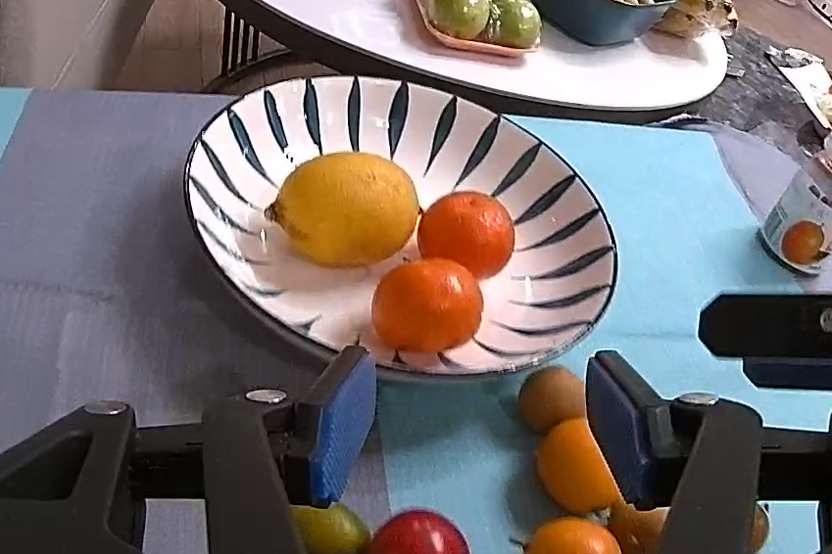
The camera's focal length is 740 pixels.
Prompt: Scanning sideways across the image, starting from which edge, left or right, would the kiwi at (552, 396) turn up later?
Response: Left.

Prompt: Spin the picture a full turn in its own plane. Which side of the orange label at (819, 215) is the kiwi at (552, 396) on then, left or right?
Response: Left.

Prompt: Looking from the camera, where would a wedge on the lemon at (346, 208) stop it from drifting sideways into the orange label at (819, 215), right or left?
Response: Right.

